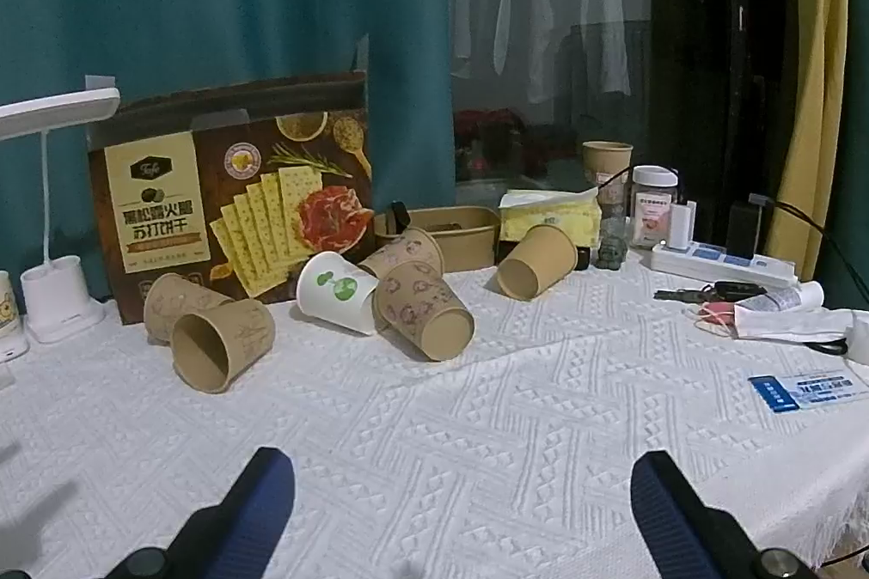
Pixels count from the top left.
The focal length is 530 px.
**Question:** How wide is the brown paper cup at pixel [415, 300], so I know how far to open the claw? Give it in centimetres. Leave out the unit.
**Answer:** 5.9

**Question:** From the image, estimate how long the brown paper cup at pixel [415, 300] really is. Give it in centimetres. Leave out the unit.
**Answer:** 9.9

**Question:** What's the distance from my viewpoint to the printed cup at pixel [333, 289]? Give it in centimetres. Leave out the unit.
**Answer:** 50.7

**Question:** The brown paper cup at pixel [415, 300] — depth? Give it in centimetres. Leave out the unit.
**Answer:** 46.4

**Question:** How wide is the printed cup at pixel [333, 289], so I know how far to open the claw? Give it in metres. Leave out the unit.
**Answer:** 0.062

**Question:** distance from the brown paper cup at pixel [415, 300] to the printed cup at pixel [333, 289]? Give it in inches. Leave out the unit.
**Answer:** 3.8

